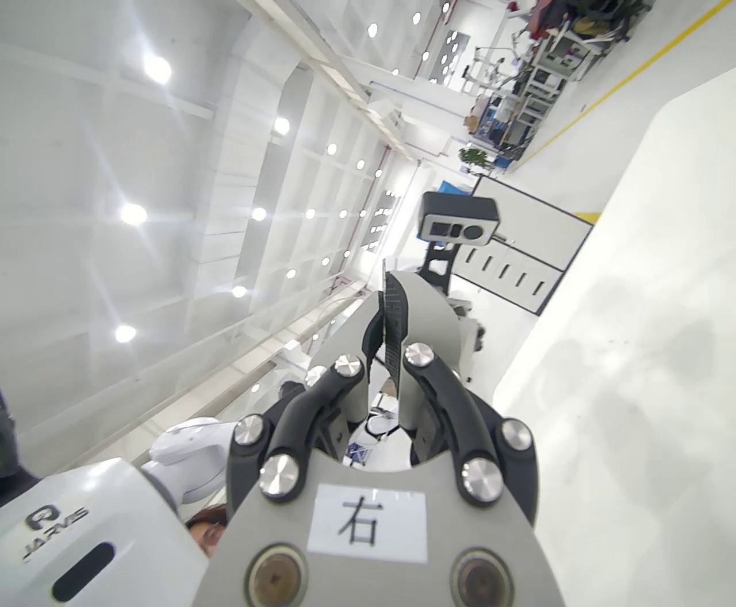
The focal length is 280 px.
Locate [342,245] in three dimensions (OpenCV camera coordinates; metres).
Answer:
(-0.717, -0.941, 6.549)

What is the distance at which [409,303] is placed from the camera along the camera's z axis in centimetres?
10.1

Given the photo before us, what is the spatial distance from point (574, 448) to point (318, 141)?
16.099 ft

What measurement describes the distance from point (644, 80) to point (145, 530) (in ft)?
11.424

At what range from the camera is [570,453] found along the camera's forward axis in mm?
296

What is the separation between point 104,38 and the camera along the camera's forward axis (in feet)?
6.121

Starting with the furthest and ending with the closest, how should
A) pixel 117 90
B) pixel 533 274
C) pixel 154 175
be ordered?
pixel 154 175 > pixel 117 90 > pixel 533 274

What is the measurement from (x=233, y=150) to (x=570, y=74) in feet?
15.449

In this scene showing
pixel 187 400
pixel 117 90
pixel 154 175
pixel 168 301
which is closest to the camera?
pixel 117 90

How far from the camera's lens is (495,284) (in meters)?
1.963

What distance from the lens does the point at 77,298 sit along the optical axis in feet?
8.168

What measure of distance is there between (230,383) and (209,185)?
3.031m

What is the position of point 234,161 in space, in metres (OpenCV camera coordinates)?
(-1.692, -1.502, 3.273)

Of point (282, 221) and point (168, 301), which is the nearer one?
point (168, 301)

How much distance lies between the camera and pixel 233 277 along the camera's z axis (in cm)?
413.1

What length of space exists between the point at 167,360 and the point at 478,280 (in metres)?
4.145

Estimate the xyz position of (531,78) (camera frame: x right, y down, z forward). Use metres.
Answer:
(2.287, -2.990, 3.872)

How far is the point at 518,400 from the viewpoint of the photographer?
465mm

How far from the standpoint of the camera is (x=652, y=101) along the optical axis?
5.721 feet

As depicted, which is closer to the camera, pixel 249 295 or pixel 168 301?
pixel 168 301

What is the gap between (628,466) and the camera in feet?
0.724

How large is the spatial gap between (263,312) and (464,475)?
541.9 centimetres

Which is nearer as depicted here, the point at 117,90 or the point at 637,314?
the point at 637,314
